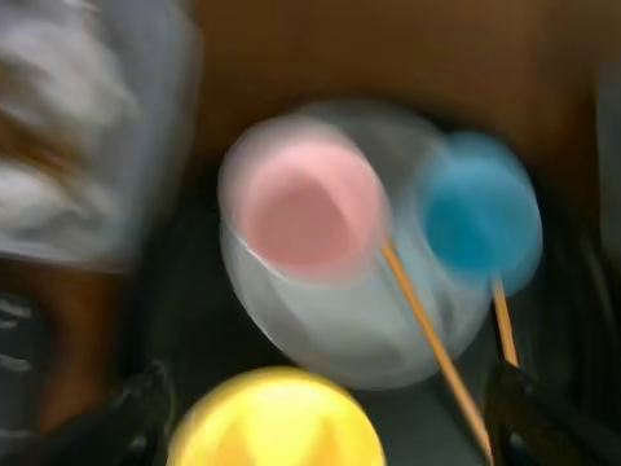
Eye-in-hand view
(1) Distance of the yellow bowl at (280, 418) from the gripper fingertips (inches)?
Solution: 6.7 inches in a straight line.
